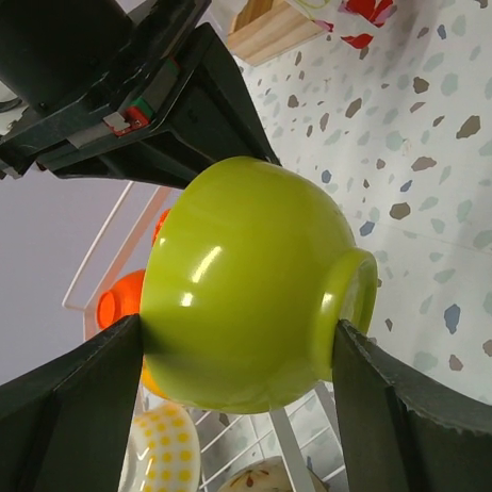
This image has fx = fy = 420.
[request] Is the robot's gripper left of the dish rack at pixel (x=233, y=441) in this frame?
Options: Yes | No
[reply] No
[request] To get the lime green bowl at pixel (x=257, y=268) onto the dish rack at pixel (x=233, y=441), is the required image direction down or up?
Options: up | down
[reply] down
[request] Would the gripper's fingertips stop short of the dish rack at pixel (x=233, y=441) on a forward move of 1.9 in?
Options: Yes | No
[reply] Yes
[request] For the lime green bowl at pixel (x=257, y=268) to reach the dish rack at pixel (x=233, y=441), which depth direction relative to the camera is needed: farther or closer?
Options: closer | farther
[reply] farther
